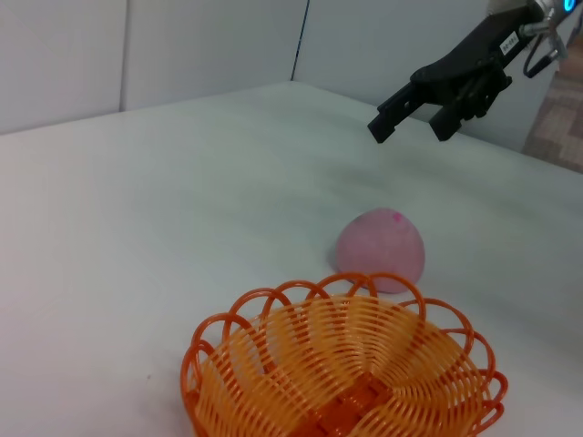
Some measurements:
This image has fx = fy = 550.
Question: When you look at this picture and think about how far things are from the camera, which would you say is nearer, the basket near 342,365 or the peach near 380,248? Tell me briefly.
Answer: I'd say the basket.

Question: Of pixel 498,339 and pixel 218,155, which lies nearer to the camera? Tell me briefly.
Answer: I'd say pixel 498,339.

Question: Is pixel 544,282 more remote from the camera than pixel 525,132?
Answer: no

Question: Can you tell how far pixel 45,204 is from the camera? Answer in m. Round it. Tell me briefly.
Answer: 0.39 metres.

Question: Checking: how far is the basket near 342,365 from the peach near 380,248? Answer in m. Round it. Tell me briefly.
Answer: Around 0.09 metres.

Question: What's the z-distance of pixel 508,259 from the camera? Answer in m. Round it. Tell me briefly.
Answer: Approximately 0.46 metres.

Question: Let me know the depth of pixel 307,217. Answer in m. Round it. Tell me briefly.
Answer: 0.46 metres, roughly.

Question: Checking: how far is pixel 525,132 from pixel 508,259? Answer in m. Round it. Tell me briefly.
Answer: Estimated: 0.37 metres.

